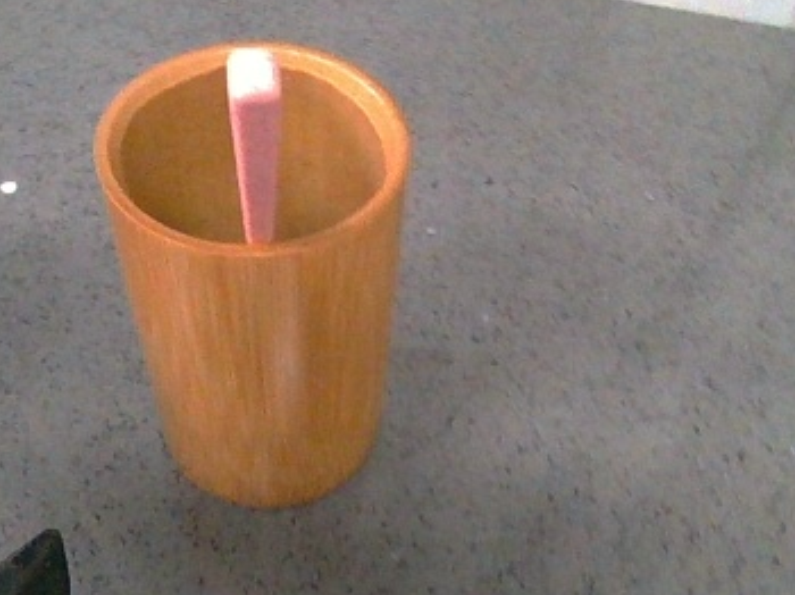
Give me the fingertip distance to the cup at pixel (266,337). Give it in centimetres. Round it.
13 cm.
